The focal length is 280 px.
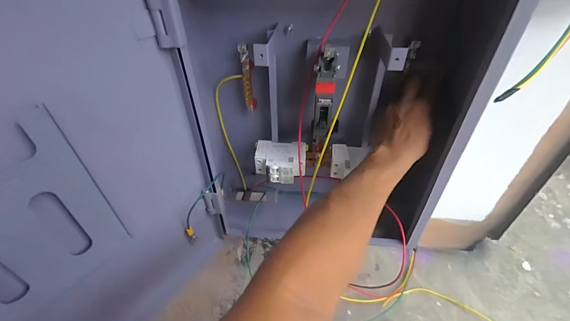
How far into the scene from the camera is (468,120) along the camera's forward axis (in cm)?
34.0

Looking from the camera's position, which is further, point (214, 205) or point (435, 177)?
point (214, 205)

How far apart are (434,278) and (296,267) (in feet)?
1.944

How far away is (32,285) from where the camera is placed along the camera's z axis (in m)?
0.299

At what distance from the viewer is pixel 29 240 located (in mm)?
280

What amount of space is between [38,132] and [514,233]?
100.8cm

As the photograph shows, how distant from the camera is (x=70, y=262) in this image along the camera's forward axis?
321 mm

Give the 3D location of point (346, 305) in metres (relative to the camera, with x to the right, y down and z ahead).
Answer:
(0.137, 0.325, 0.638)

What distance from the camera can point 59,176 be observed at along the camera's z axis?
0.278m

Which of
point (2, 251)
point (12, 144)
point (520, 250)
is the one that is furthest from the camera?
point (520, 250)

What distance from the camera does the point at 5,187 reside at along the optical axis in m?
0.239

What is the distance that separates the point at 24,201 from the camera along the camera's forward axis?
10.10 inches

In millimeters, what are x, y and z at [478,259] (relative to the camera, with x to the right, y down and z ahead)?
(493, 253, 726)

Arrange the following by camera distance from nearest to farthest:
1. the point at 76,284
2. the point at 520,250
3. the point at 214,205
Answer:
the point at 76,284
the point at 214,205
the point at 520,250

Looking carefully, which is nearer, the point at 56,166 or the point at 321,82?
the point at 56,166

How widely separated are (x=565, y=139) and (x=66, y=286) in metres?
0.779

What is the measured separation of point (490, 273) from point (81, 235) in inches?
33.08

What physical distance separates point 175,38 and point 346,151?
31.2 centimetres

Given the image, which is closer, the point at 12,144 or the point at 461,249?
the point at 12,144

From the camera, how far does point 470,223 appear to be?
2.173ft

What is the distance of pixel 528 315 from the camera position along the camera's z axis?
2.084 feet

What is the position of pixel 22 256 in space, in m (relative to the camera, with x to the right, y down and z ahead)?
(-0.260, 0.095, 0.281)

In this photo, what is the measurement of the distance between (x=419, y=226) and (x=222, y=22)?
465 millimetres
